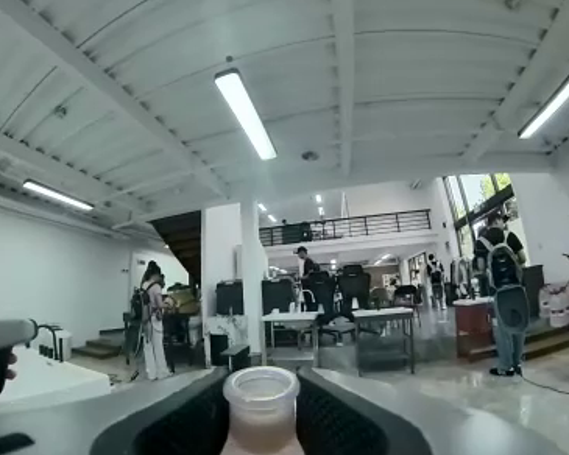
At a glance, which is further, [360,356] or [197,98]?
[360,356]

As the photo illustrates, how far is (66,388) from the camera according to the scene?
916 millimetres

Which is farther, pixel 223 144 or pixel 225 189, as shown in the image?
pixel 225 189

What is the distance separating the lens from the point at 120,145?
2754 millimetres

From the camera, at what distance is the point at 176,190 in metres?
4.216

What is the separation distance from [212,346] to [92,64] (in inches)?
141.07

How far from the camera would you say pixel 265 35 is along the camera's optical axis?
5.600ft

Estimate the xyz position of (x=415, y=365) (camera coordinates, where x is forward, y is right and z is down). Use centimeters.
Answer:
(293.2, 197.5, 197.3)

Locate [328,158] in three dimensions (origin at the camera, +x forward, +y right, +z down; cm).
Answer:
(368.7, 69.3, -109.6)

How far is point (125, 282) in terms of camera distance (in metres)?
5.334

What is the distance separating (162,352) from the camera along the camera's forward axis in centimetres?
274.4

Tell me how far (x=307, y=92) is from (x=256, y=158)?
139.8 cm

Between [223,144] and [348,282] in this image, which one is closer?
[223,144]

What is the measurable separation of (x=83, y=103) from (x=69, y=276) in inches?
162.26

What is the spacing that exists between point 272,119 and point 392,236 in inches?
188.04

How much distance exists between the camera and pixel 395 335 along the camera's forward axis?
3.298 m

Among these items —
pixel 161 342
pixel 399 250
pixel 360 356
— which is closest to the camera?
pixel 161 342

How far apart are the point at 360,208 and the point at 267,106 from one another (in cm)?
461.2

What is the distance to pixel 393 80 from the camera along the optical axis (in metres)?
2.206

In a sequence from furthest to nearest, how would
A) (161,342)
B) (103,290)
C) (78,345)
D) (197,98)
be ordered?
(103,290), (78,345), (161,342), (197,98)

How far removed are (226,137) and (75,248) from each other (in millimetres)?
4508

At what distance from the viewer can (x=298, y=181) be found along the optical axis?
406.2 cm

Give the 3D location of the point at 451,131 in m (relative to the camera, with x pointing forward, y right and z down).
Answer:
(2.993, 2.412, -1.409)
